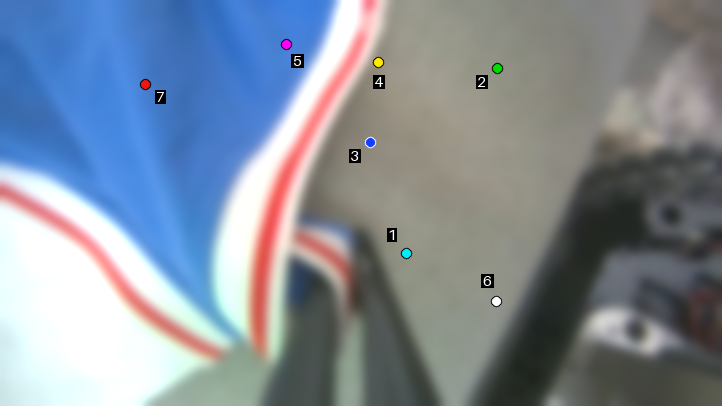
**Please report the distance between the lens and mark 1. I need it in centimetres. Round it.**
13 cm

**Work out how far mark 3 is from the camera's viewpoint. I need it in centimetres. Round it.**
13 cm

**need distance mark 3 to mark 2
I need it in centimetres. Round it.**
8 cm

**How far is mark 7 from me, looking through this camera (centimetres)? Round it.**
11 cm

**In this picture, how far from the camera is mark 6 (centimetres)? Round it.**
13 cm

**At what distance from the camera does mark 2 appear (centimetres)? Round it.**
15 cm

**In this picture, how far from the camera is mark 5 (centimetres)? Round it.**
13 cm

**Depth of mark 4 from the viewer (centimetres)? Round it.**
14 cm

